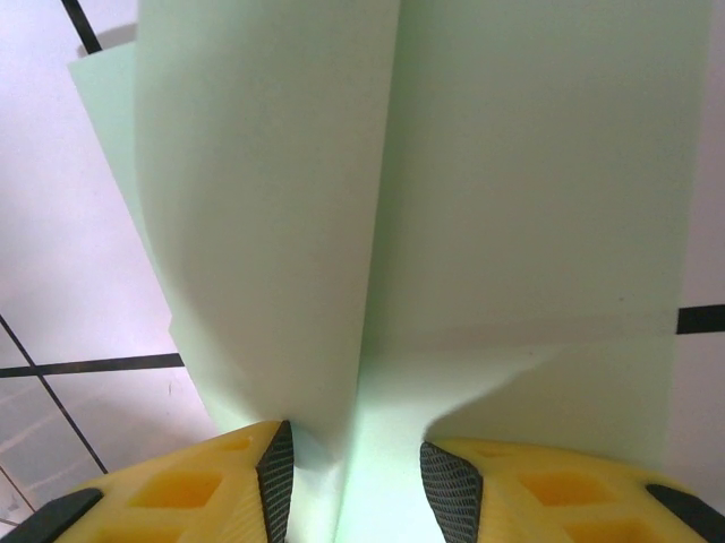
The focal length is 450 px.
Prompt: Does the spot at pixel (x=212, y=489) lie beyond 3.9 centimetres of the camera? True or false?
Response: True

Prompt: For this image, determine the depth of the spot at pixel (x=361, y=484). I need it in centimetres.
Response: 9.5 centimetres, roughly.

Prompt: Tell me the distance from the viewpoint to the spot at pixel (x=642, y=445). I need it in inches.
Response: Estimated at 2.5 inches.

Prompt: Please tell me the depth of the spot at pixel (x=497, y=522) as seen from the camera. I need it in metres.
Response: I'd estimate 0.063 metres.

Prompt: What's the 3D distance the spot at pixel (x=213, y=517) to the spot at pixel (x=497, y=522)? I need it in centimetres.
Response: Around 3.9 centimetres, point to point.

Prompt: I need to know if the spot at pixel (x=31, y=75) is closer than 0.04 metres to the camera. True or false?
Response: False

